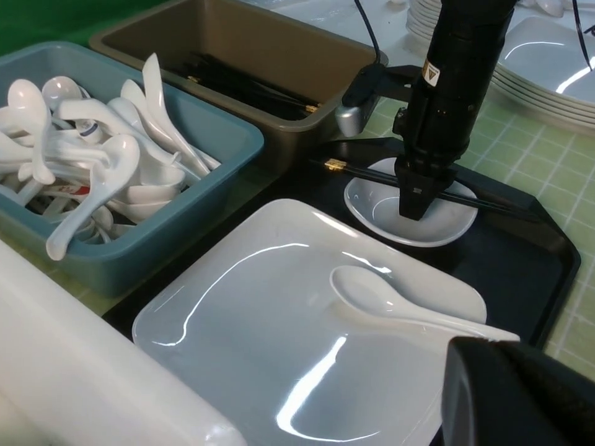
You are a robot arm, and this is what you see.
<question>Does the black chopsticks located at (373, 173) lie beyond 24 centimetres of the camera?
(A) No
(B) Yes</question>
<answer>(B) Yes</answer>
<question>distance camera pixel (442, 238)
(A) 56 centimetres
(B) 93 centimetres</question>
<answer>(A) 56 centimetres</answer>
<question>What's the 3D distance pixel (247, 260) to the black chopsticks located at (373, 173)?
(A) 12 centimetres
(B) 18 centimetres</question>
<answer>(B) 18 centimetres</answer>
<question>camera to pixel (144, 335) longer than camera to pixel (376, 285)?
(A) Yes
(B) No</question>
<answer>(B) No</answer>
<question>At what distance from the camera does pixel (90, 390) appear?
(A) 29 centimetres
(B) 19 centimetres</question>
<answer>(A) 29 centimetres</answer>
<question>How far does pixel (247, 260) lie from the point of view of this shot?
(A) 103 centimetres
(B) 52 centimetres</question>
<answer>(B) 52 centimetres</answer>
